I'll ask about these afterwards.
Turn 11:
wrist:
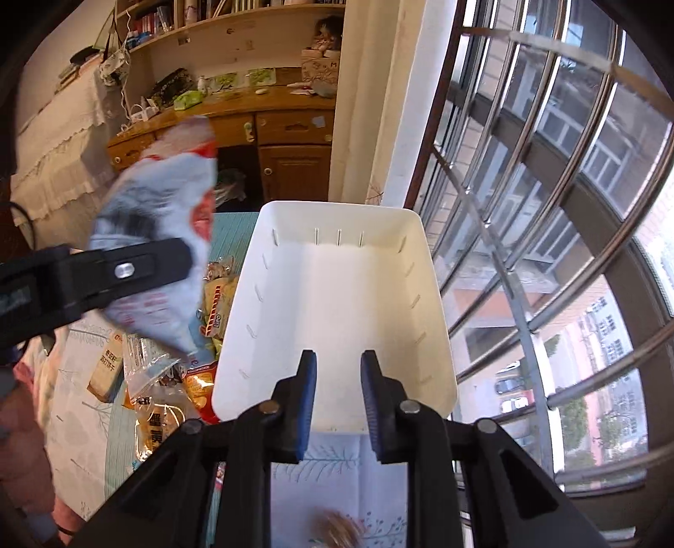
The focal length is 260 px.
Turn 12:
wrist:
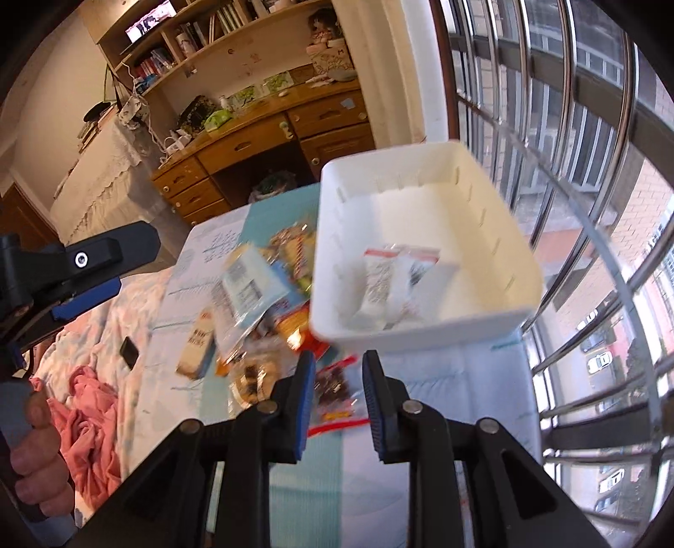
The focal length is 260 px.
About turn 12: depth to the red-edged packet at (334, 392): 0.271 m
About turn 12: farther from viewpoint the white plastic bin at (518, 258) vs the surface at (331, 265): the surface at (331, 265)
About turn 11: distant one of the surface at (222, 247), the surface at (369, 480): the surface at (222, 247)
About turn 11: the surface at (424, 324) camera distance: 0.328 m
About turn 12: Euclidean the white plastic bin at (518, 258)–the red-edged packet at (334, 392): 0.262 m
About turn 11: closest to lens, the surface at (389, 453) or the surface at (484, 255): the surface at (389, 453)
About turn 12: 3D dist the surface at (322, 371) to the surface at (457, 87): 0.821 m
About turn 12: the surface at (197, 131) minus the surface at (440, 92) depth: 0.760 m
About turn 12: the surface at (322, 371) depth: 0.289 m
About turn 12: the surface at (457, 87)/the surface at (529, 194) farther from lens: the surface at (529, 194)
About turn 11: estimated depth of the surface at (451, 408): 0.226 m
